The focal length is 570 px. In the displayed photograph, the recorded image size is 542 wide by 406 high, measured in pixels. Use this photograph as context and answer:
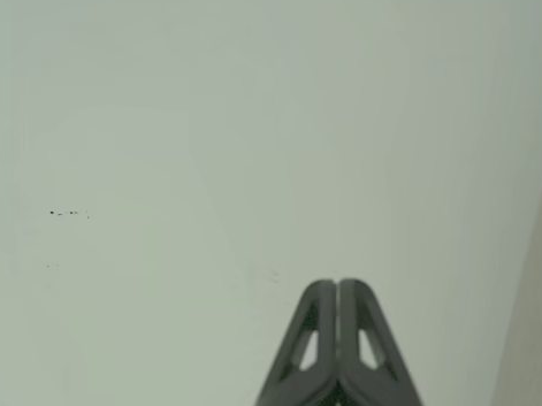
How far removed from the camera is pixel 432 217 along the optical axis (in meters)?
0.633

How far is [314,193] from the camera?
639mm

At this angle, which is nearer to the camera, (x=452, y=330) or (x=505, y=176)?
(x=505, y=176)

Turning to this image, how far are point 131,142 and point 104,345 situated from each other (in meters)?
0.280

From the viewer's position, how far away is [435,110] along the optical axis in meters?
0.578

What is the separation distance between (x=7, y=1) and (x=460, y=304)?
1.909 feet

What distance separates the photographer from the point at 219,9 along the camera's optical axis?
0.565 metres

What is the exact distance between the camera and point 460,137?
0.587 metres

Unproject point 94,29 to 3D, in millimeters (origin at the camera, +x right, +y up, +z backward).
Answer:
(-170, 168, -590)

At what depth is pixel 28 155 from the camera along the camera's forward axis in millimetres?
658

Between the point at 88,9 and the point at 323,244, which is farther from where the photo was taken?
the point at 323,244

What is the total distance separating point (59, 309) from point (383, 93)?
0.478 metres

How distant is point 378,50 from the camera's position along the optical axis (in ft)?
1.834

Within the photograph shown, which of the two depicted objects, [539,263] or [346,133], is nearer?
[539,263]

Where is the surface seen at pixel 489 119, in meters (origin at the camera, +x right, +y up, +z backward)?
(0.226, 0.088, -0.573)

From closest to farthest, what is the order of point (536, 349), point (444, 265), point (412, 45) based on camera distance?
1. point (536, 349)
2. point (412, 45)
3. point (444, 265)

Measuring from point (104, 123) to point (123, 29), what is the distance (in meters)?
0.102

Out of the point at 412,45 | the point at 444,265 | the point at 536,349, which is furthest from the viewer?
the point at 444,265

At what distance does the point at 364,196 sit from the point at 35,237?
15.52 inches

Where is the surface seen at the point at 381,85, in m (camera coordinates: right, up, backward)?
(0.112, 0.118, -0.574)

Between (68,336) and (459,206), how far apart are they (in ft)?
1.702

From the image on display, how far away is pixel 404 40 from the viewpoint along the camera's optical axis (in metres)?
0.552

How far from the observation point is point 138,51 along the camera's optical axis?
0.595 m
